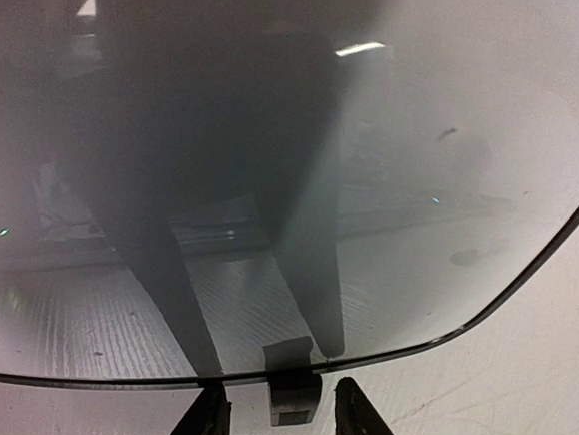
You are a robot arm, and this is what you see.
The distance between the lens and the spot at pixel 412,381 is 13.0cm.
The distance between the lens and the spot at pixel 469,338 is 14.1cm.
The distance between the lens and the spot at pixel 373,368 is 12.6cm.
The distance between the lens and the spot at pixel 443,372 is 13.5cm.
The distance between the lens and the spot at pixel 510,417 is 14.7cm.
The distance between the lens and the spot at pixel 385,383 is 12.7cm.
